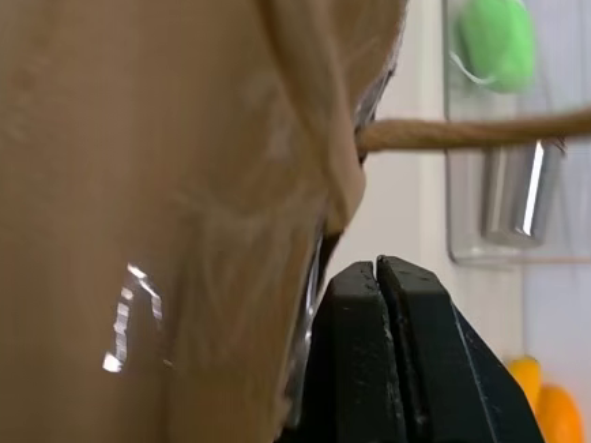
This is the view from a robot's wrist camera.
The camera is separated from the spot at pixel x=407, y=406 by 61 mm.
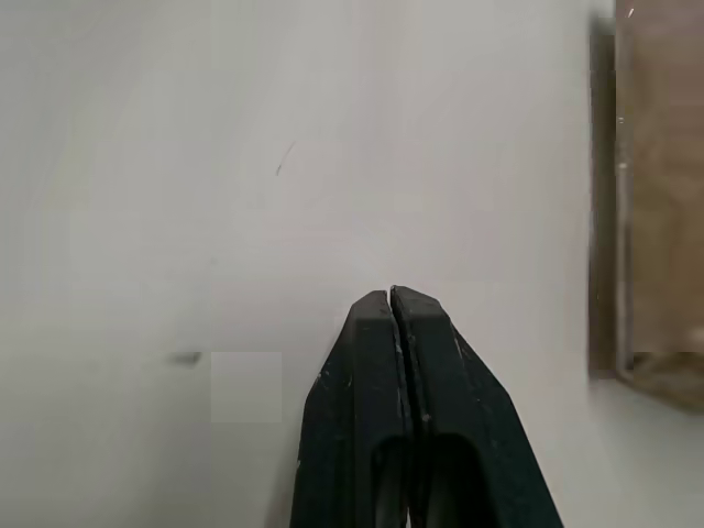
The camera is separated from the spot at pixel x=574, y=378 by 117 mm.
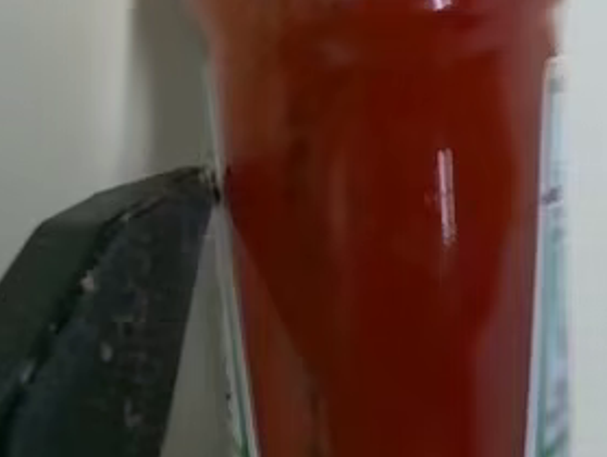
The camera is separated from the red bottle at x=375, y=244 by 87 mm.
